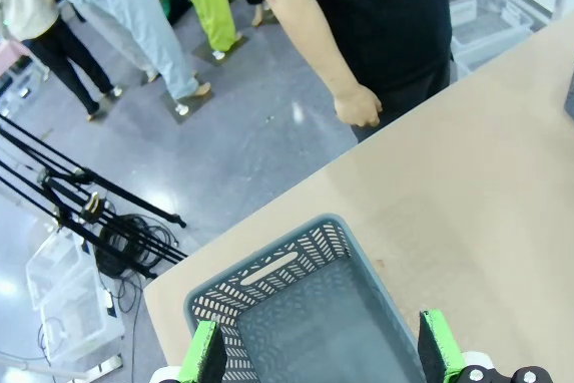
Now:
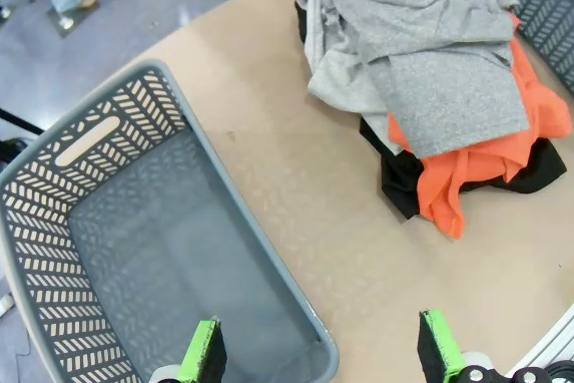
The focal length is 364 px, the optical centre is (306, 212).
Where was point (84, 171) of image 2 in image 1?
[260, 288]
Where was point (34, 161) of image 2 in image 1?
[224, 282]
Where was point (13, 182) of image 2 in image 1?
[201, 297]
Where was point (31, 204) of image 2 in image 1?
[212, 311]
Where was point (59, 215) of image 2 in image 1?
[231, 318]
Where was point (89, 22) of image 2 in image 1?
[205, 111]
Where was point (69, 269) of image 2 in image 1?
[243, 364]
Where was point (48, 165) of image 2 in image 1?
[234, 285]
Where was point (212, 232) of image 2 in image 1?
[367, 341]
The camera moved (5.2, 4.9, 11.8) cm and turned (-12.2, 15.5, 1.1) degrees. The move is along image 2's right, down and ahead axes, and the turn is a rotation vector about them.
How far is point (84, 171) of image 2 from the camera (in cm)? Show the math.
In image 1: (260, 288)
Lens distortion: too large to triangulate
Depth by eye: about 34.9 cm
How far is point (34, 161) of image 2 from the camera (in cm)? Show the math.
In image 1: (224, 282)
Lens distortion: too large to triangulate
Depth by eye: about 28.4 cm
